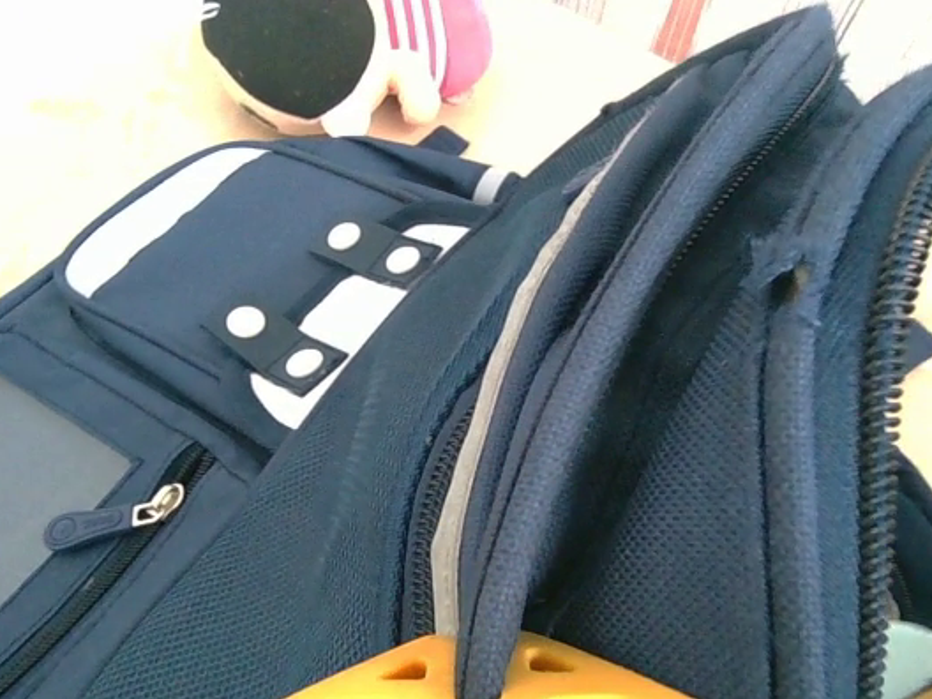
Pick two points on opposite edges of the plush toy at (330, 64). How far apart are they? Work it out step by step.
Physical size ~ 16.6 cm
Edges: (219, 64), (486, 64)
Size in pixels = 486 - 219 = 267 px
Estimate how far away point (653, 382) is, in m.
0.090
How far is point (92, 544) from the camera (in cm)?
24.8
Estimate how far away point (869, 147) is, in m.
0.083
